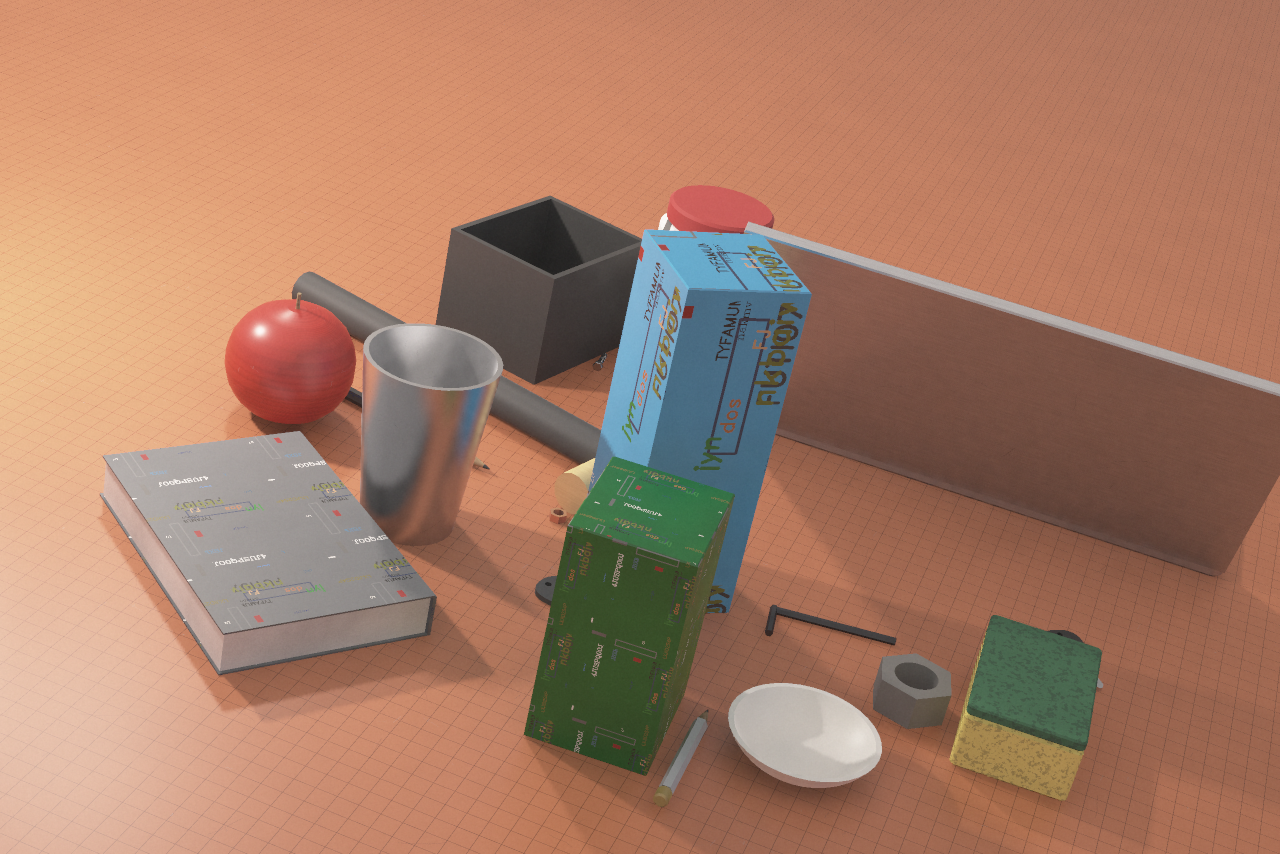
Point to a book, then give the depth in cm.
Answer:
(264, 551), 107.5 cm

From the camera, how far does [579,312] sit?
4.477 feet

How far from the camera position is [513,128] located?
69.53 inches

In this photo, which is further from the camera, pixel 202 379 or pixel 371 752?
pixel 202 379

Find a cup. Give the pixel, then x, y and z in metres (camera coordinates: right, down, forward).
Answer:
[422,426], at (-0.119, 0.000, 1.108)

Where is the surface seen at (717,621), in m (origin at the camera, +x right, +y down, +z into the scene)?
(0.044, 0.110, 1.150)

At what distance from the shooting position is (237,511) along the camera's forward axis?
3.622 feet

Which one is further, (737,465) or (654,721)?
(737,465)

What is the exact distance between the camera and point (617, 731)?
100.6 centimetres

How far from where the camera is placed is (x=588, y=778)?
1004 millimetres

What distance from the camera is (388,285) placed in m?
1.445

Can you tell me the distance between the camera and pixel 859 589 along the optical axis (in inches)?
47.63

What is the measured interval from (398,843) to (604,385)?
0.500m

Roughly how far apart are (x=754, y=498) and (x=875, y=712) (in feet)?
0.439

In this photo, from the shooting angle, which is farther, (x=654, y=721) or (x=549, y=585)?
(x=549, y=585)

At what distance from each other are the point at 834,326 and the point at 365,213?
466 mm

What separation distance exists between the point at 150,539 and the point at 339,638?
0.394ft

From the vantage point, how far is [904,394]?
1.265m

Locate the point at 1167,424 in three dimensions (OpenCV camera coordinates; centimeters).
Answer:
(30.9, -0.1, 118.9)
